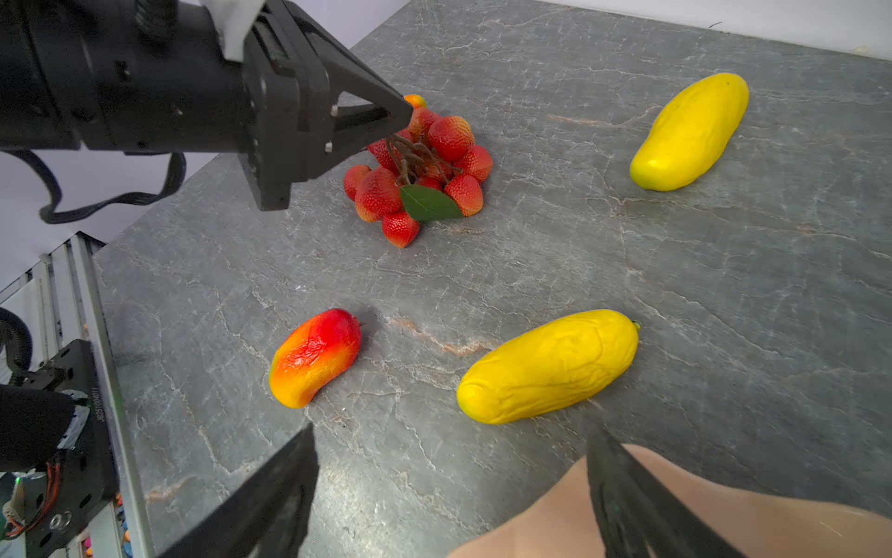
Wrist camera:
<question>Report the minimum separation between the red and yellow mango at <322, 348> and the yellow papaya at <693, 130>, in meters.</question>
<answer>0.253</answer>
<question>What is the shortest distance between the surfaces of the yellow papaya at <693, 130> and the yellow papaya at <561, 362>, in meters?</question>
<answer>0.117</answer>
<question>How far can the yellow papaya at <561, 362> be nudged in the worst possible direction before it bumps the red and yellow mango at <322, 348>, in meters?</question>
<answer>0.095</answer>
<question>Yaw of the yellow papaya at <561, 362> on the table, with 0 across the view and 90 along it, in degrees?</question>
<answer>18</answer>
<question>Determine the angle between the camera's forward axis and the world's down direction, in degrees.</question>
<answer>31</answer>
